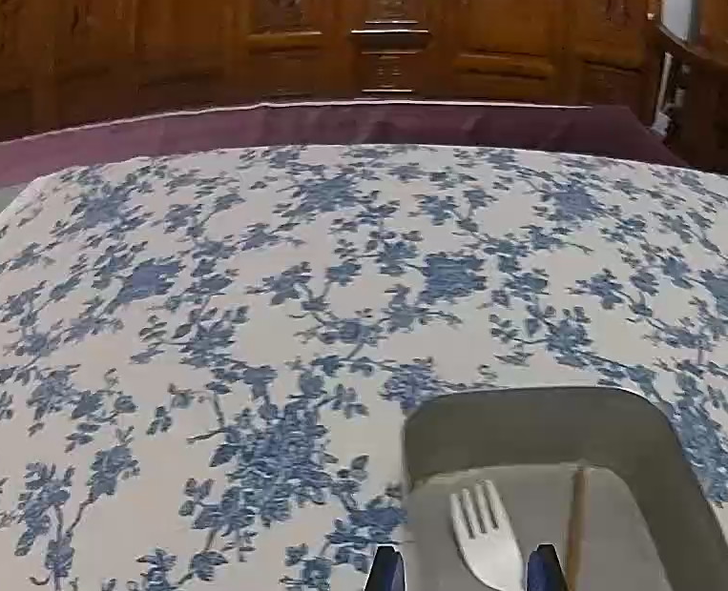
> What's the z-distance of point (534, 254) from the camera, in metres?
About 0.450 m.
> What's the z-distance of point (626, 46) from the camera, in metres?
About 1.148 m.
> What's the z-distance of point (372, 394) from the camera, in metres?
About 0.325 m.
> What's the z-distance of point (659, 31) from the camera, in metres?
About 1.087 m.
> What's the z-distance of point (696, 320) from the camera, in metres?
About 0.382 m.
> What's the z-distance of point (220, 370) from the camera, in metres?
About 0.344 m.
